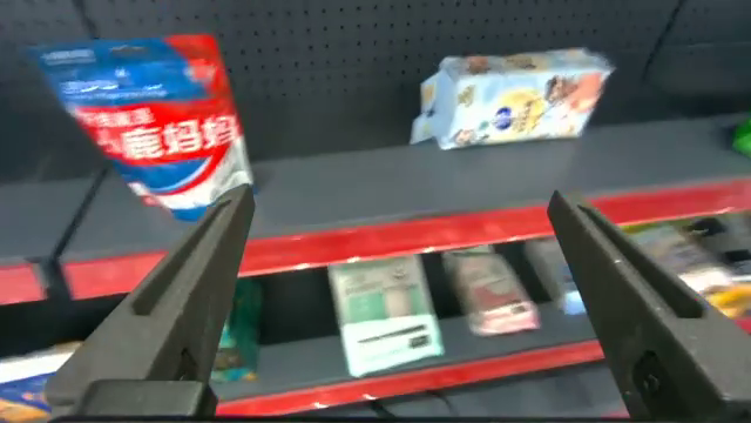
Query: What's the minimum gripper opening that fits around the tissue pack @ (515,96)?
Result: 10.9 cm.
Query: Along its longest axis, how long is the tissue pack @ (515,96)?
Result: 23.7 cm.
Query: How far does the red-and-blue pouch @ (154,123) sit from the tissue pack @ (515,96)?
Result: 40.1 cm.
